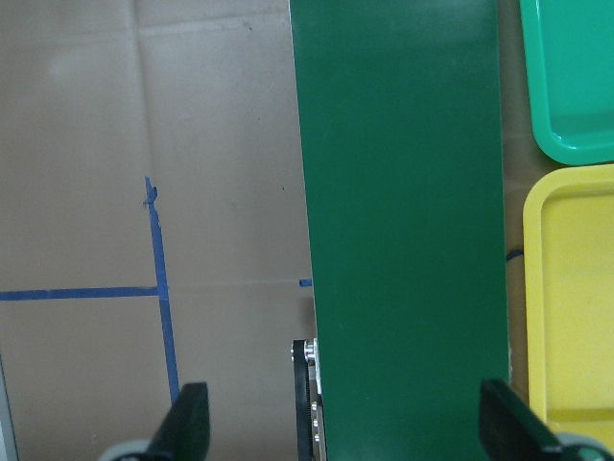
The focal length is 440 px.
If you measured straight from pixel x=258, y=84 to pixel x=405, y=231 with a ruler, what would you get? Answer in mm. Answer: That's roughly 192 mm.
how far is it pixel x=432, y=119 to pixel x=531, y=23
Answer in mm. Answer: Roughly 121 mm.
am i right that pixel x=531, y=23 is further from camera than pixel x=105, y=334
(Y/N) Answer: N
Farther one, pixel x=405, y=231 or pixel x=288, y=58? Answer: Pixel x=288, y=58 sits farther back.
Give the depth of pixel x=258, y=84 relative to the camera. Answer in mm. Answer: It's roughly 408 mm from the lens.
I need to know: is pixel x=432, y=119 over 490 mm from the camera? (Y/N) Answer: N
In the actual world, pixel x=105, y=334 is how far from pixel x=288, y=58? Answer in mm. Answer: I get 330 mm.
What's the depth of pixel x=89, y=325 in this frame? Answer in mm. Answer: Looks like 456 mm.
